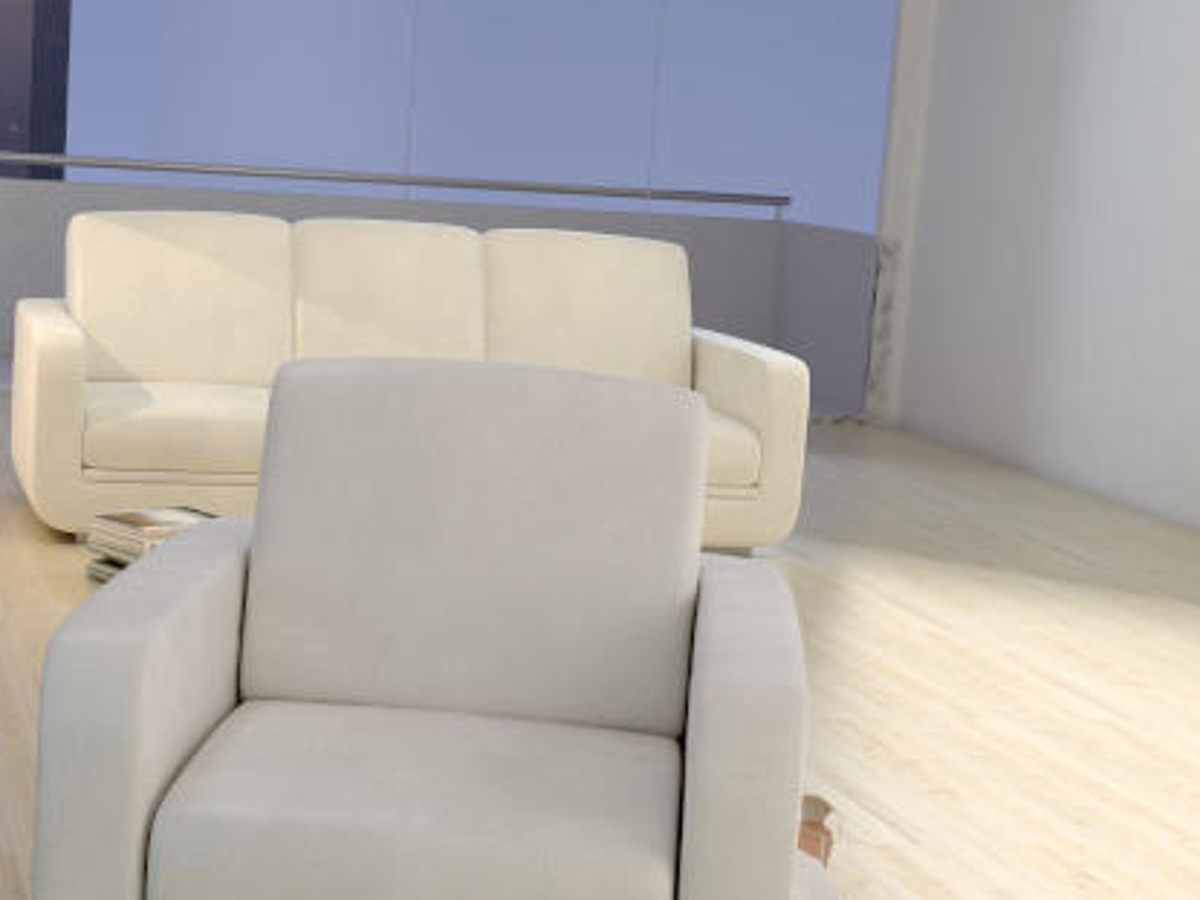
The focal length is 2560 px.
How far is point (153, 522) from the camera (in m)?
6.341
